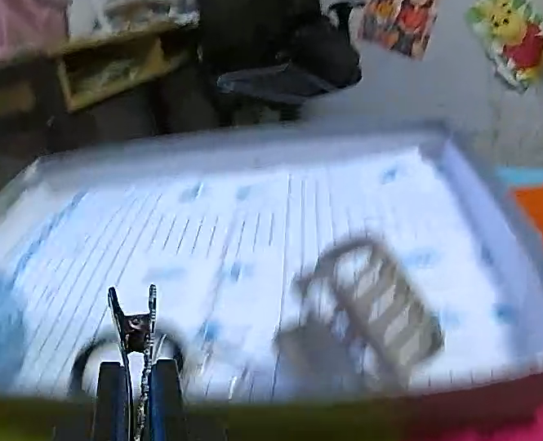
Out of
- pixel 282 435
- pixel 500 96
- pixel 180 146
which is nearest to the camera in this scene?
pixel 282 435

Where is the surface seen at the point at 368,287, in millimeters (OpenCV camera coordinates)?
(36, 23, 177)

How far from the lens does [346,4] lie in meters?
1.585

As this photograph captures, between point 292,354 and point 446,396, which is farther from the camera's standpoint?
point 292,354

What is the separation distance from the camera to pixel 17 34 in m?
1.284

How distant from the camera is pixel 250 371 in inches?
8.31

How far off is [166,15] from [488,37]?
1.228 metres

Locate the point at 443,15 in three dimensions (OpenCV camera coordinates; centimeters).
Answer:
(71.2, -77.6, 176.0)

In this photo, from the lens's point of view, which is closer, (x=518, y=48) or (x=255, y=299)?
(x=255, y=299)

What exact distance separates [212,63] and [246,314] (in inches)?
59.83

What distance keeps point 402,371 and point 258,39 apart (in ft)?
5.207

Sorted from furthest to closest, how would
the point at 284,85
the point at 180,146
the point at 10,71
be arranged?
the point at 284,85
the point at 10,71
the point at 180,146

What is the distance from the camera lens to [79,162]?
1.312 ft

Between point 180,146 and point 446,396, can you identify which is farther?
point 180,146

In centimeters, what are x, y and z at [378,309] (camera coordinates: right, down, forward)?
(3.9, 3.0, 17.4)

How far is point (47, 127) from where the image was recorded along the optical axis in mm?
1010

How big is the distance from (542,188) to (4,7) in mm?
1437

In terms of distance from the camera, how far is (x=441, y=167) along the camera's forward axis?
348mm

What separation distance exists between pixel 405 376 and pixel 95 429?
0.116 metres

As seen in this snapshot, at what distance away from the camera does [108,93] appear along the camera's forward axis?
3.923 ft

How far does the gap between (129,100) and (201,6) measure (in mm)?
518

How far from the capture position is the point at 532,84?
176.2 cm

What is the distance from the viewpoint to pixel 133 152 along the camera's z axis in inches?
15.60
